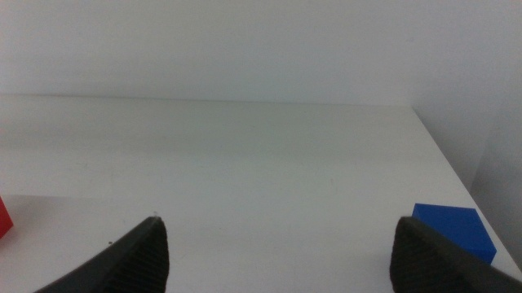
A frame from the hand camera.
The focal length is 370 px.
Distance from the fingertips to the blue cube @ (x=454, y=232): 21.6 cm.
